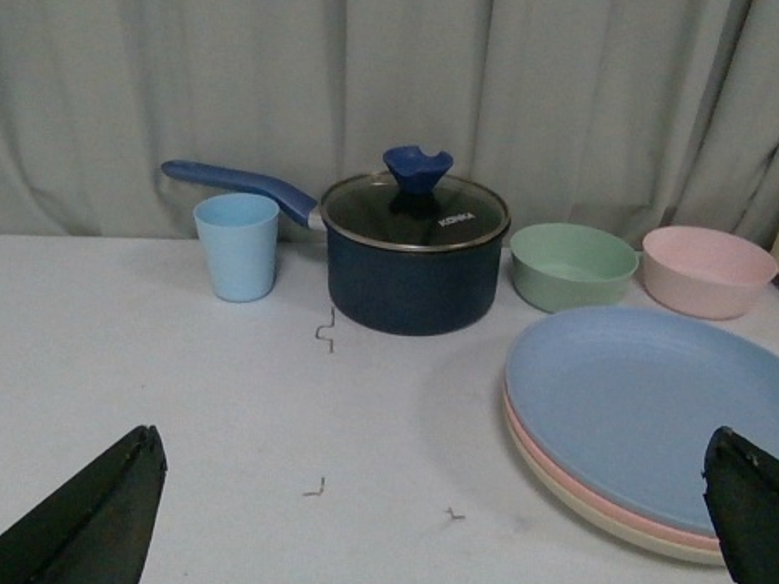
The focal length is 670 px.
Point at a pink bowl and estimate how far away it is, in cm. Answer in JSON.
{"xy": [721, 283], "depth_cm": 58.5}
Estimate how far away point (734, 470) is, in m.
0.093
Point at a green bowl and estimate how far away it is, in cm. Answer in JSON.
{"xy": [573, 250], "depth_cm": 67.5}
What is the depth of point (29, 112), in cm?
63.6
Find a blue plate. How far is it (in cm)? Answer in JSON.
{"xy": [621, 391], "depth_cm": 50.0}
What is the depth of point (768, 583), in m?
0.086
